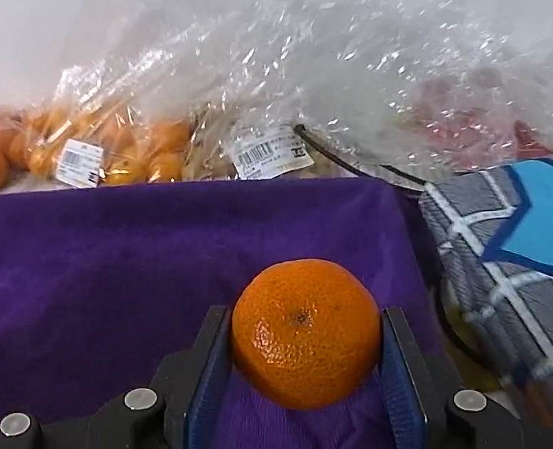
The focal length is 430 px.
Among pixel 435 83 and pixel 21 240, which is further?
pixel 435 83

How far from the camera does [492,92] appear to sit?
11.99 inches

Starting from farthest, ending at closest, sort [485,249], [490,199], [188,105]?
[188,105]
[490,199]
[485,249]

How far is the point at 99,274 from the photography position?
26.7 cm

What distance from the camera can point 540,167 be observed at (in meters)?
0.238

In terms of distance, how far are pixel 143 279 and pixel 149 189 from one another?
0.060 m

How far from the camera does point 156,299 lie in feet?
0.825

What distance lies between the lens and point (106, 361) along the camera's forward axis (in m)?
0.221

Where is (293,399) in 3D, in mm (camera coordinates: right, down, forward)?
(4, 45, 105)

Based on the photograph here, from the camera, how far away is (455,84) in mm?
314

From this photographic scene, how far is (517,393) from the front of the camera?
175mm

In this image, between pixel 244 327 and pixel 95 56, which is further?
pixel 95 56

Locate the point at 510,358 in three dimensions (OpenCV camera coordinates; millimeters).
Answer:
(112, 66, 179)

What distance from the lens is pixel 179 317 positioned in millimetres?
241

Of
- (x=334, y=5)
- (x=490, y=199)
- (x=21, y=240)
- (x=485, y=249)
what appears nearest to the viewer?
(x=485, y=249)

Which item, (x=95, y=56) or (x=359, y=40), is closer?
(x=359, y=40)

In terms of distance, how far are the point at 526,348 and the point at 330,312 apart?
116 mm

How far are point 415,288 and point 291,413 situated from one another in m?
0.086

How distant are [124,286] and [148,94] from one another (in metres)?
0.175

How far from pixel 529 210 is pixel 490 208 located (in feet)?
0.094

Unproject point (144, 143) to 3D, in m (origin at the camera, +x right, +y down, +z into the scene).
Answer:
(-0.104, -0.063, 0.322)

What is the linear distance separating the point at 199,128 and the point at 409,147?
0.161 meters

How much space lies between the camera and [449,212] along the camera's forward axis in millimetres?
214
